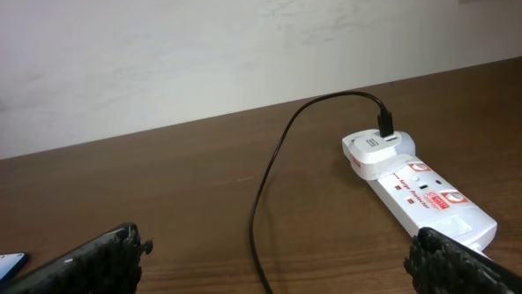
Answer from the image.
If a person looks straight into the lens, is the phone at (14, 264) on their right side relative to the white adapter?
(A) yes (B) no

A

Is the x-value of the phone larger than that of the white adapter in the image?
(A) yes (B) no

B

